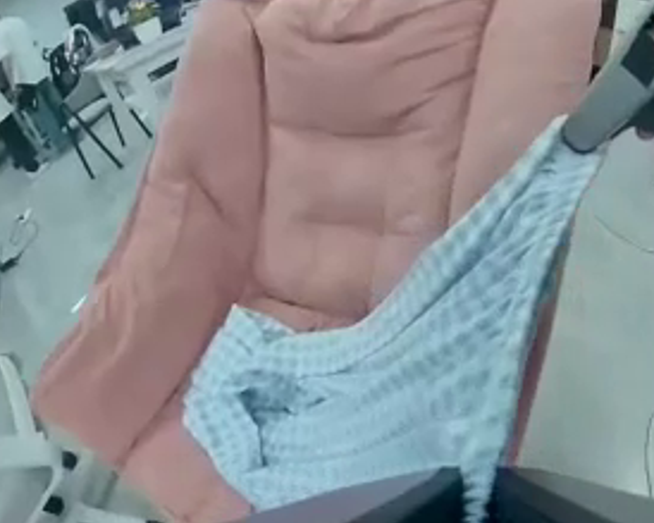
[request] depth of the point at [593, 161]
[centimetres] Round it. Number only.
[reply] 16
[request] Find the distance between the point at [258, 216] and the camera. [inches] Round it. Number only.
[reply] 26
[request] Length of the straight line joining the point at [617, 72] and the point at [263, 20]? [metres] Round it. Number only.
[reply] 0.57
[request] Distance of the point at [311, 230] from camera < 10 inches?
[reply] No.
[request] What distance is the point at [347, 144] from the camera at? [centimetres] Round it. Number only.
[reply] 57
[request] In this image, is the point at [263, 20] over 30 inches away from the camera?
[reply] No.
